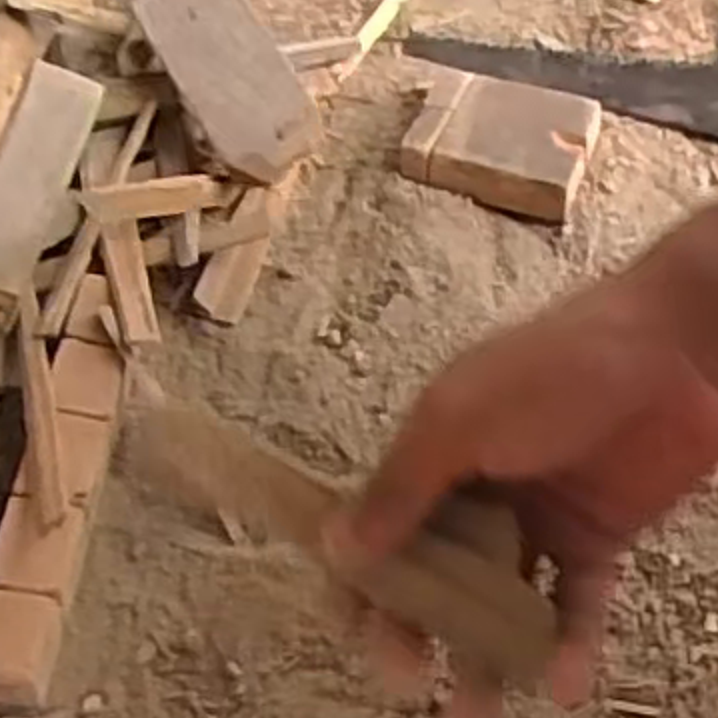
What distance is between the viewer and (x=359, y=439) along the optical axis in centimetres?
55.9

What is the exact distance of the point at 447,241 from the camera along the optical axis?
61.6cm

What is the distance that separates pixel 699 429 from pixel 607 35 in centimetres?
43.0

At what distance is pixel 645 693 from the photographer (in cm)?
48.1

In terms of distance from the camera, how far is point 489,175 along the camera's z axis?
616mm

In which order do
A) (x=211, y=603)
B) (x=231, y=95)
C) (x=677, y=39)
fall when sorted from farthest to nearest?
(x=677, y=39) → (x=231, y=95) → (x=211, y=603)

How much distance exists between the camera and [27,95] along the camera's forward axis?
1.976 feet

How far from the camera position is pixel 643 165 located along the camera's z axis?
0.634 metres

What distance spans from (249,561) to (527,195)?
230 millimetres

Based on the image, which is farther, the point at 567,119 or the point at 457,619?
the point at 567,119

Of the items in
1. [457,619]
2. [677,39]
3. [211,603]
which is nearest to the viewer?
[457,619]

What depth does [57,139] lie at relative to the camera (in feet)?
1.986

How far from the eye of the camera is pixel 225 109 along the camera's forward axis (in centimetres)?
60.2

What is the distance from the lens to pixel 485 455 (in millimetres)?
317

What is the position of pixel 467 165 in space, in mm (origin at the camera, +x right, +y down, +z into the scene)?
(55, -99, 616)

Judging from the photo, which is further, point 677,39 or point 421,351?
point 677,39

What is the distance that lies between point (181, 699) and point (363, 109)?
33.9 cm

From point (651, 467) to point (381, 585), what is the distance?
85 mm

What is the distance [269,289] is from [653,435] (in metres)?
0.326

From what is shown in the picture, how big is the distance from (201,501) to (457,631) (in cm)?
24.0

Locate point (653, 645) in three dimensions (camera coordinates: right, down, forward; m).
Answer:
(0.119, 0.115, 0.491)

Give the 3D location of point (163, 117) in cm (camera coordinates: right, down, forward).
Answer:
(-10.3, -12.9, 65.1)
